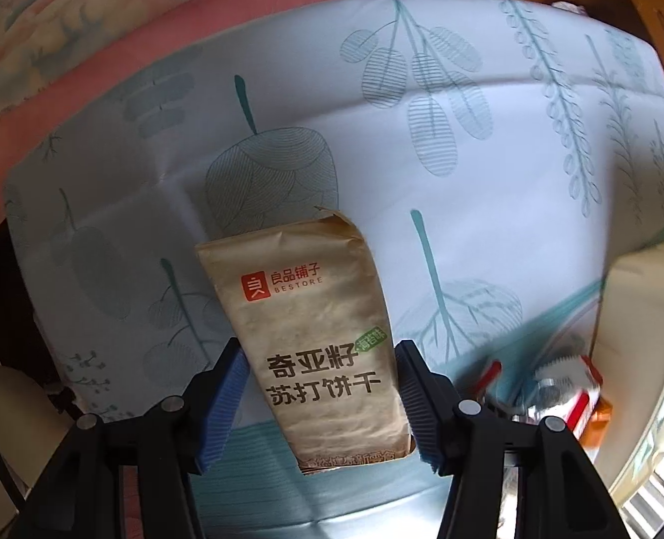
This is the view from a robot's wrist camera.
What distance separates the pale tablecloth located at (494,190) from the camera? (in inches)
5.2 inches
Checking: how far is the pale tablecloth located at (494,190) from the brown paper cracker packet located at (319,339)? (in inches)
4.3 inches
what depth is the spot at (250,165) at
(in inches)
4.8 inches
At what distance from the camera does the brown paper cracker packet located at (319,339) appear? (in inches)
3.9 inches
